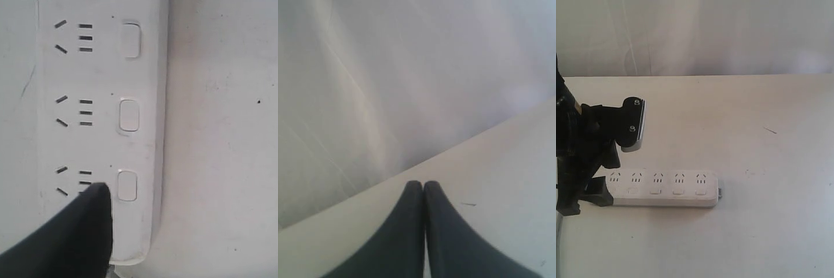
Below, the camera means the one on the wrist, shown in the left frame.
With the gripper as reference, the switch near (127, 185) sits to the left.
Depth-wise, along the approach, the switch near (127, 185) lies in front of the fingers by 87 mm.
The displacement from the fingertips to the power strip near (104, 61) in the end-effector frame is 52 mm left, 24 mm up and 107 mm forward.
